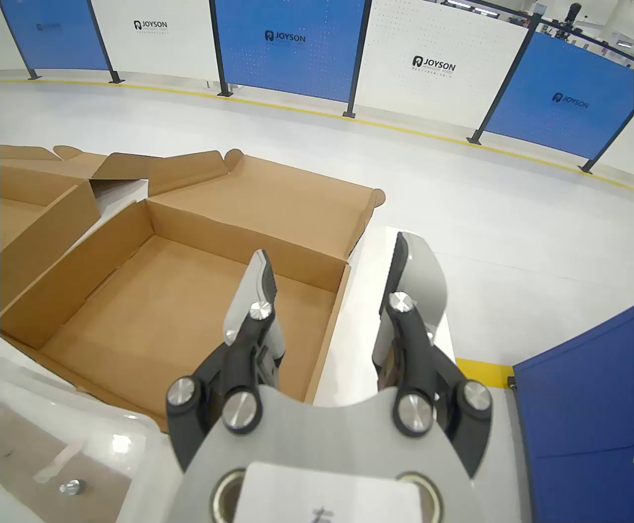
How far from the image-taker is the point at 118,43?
7.800 ft

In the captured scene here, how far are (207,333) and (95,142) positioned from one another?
2502mm

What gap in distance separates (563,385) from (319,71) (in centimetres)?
302.9

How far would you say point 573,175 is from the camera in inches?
101.39

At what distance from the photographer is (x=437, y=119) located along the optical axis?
2677mm

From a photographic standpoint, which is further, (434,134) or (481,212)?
(434,134)

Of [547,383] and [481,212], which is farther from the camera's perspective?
[481,212]

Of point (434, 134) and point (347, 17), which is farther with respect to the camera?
point (434, 134)

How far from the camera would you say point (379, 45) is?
7.234ft

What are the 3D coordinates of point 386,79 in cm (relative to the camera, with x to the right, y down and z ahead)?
(64.1, -178.4, 243.1)

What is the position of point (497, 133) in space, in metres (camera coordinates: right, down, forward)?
(1.947, -1.319, 2.625)

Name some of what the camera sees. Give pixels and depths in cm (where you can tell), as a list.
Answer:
- shiny metal bolt (72, 488)
- tray (99, 420): 20.6 cm

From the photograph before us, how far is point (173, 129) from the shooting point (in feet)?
6.74

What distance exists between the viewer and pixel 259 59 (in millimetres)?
2425

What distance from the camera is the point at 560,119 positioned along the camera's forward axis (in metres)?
2.38

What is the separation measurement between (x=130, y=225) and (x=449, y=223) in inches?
71.49

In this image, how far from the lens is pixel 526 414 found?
830 mm

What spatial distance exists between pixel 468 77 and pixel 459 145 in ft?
2.17
